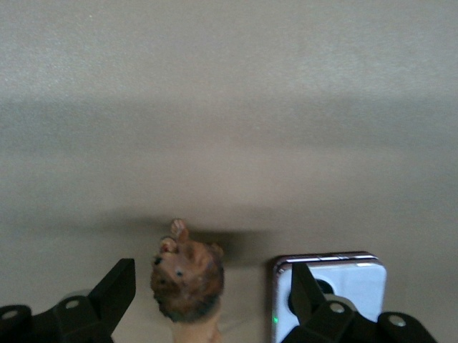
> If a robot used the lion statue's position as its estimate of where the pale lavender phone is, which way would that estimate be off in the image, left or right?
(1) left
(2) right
(1) left
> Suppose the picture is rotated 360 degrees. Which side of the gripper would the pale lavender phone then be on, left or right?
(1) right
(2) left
(1) right
